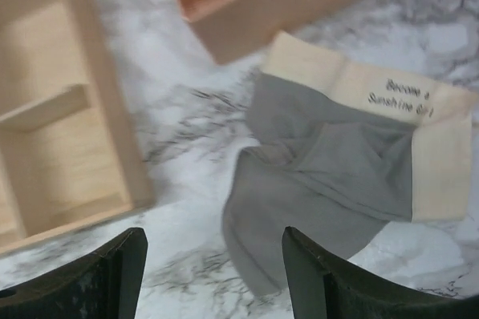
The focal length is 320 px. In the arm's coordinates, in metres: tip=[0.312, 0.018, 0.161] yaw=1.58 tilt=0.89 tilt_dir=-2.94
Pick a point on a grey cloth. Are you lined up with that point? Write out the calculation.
Grey cloth: pixel (328, 174)
Going straight down, the gripper lands at: (253, 216)
Offset right in the picture ≈ 0.060 m
Offset up in the picture ≈ 0.034 m
Picture right, in the arm's axes = (cos(yaw), sin(yaw)) = (cos(1.58), sin(1.58)) = (-0.009, 1.000)
Picture up, in the arm's axes = (-sin(yaw), cos(yaw)) = (-1.000, -0.009)
Move = offset right × picture right + offset up × picture up = 0.060 × (-0.009, 1.000) + 0.034 × (-1.000, -0.009) = (-0.035, 0.060) m
Target = tip + move = (0.312, 0.018) + (-0.035, 0.060) = (0.277, 0.078) m
Length of the move = √((-0.035)² + 0.060²) = 0.069 m
Lined up (within 0.02 m)? 0.069 ≥ 0.02, so no
